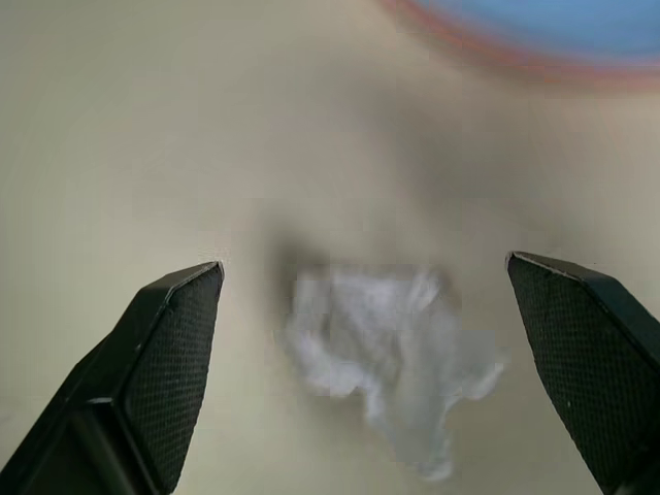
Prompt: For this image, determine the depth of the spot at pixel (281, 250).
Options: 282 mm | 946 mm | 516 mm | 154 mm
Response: 154 mm

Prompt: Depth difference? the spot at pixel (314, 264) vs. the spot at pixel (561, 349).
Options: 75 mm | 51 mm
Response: 75 mm

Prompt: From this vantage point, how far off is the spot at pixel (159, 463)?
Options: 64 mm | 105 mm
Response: 64 mm

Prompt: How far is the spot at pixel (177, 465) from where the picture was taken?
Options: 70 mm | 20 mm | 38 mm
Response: 70 mm

